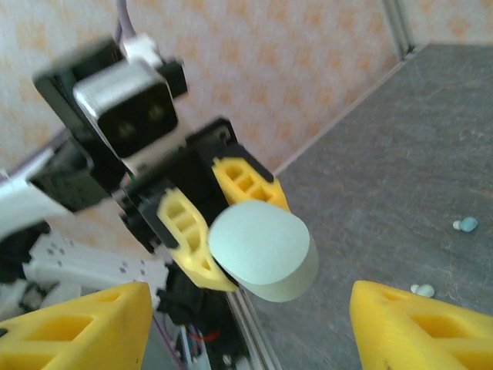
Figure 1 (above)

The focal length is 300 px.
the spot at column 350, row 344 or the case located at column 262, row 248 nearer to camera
the case located at column 262, row 248
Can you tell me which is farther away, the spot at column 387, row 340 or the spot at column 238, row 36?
the spot at column 238, row 36
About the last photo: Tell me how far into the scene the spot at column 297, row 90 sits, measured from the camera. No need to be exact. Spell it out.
seven hundred seventy-six millimetres
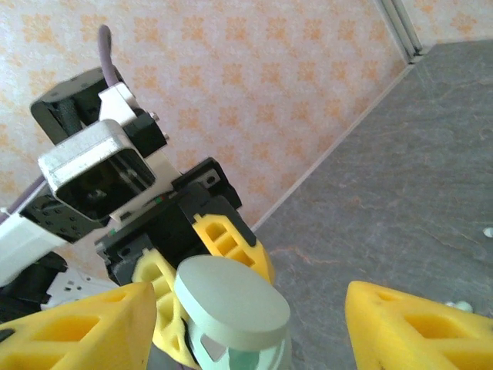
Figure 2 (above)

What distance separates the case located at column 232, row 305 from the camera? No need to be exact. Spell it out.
one hundred twenty-two millimetres
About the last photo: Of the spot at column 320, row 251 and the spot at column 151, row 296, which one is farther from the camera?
the spot at column 320, row 251
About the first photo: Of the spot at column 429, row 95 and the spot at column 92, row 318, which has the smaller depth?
the spot at column 92, row 318
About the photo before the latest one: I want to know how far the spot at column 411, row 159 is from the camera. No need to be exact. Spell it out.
five hundred forty-five millimetres
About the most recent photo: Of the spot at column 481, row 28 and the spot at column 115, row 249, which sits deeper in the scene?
the spot at column 481, row 28
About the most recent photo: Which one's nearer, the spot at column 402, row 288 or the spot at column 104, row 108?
the spot at column 104, row 108
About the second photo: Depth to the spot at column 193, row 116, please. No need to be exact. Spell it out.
six hundred eighty-eight millimetres
